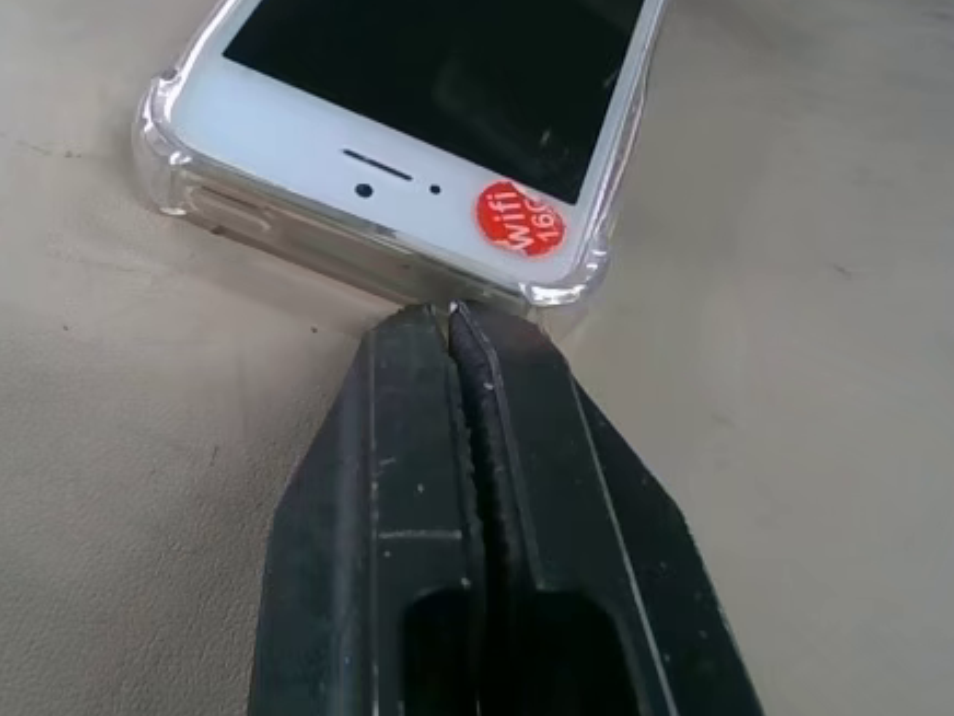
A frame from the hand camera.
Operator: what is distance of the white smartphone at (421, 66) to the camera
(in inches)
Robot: 4.6 inches
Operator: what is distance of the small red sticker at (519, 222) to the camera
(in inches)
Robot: 4.2 inches
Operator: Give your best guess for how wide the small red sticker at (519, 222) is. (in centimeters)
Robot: 1.1 centimeters
